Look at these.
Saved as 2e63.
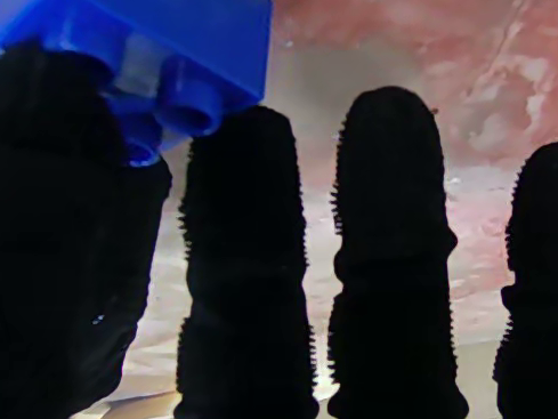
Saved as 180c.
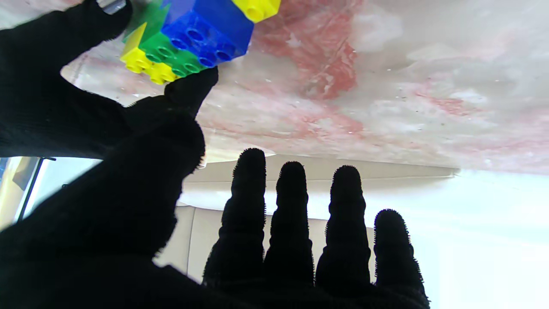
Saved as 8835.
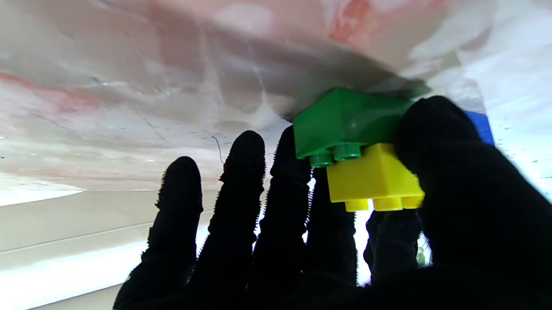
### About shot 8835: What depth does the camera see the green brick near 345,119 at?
7.9cm.

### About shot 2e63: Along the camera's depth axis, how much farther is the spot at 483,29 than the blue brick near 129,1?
I'd say 5.5cm.

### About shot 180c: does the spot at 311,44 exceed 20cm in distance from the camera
No

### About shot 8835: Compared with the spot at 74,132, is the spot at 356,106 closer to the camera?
Yes

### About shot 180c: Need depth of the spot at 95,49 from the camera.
Estimated at 23.2cm.

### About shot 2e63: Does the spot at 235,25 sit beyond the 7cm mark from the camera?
Yes

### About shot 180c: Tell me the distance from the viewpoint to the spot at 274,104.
About 28.2cm from the camera.

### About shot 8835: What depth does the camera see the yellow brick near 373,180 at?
The yellow brick near 373,180 sits about 8.1cm away.

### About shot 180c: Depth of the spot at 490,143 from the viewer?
The spot at 490,143 sits about 27.6cm away.

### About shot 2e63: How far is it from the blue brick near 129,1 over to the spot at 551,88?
My estimate is 12.1cm.

